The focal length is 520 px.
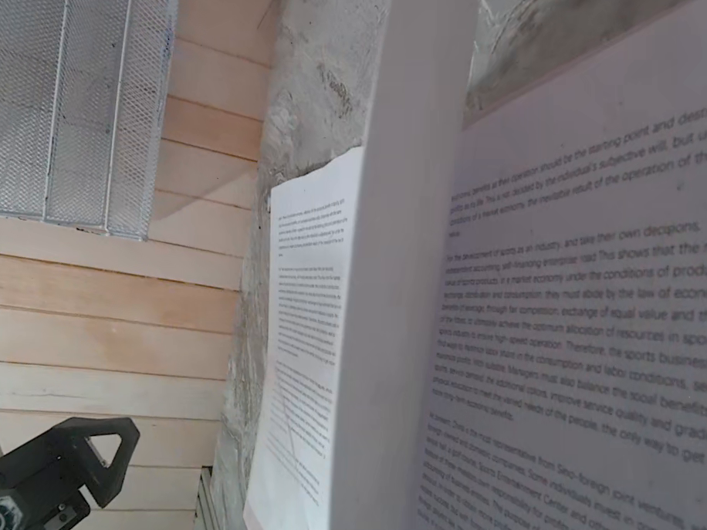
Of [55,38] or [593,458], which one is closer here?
[593,458]

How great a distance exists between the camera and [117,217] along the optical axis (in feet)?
2.00

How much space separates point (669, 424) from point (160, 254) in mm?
712

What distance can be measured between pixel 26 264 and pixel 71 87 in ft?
0.80

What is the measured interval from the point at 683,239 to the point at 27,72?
0.64 m

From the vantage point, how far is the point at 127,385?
2.459ft

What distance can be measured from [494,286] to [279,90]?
1.666 ft

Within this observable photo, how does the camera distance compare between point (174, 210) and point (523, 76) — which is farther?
point (174, 210)

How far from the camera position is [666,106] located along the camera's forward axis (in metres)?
0.17

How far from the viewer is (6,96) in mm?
562

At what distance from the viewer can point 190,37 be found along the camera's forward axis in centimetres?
73.8

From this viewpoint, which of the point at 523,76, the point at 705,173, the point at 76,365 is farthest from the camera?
the point at 76,365

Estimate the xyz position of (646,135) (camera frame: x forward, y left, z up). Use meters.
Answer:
(0.174, -0.091, 0.037)

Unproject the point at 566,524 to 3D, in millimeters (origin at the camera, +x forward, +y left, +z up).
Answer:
(171, -71, -82)

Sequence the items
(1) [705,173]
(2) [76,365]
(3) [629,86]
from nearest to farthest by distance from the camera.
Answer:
(1) [705,173] < (3) [629,86] < (2) [76,365]

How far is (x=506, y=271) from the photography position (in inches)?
8.71

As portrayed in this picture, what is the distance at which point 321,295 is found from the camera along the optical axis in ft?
1.36

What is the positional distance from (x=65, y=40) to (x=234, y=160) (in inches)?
10.22

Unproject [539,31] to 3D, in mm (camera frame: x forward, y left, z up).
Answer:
(233, -77, 91)

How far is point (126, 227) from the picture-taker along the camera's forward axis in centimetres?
61.3

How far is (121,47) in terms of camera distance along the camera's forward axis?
60.3cm

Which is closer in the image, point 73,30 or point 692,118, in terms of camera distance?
point 692,118

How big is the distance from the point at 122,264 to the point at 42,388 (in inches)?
7.98
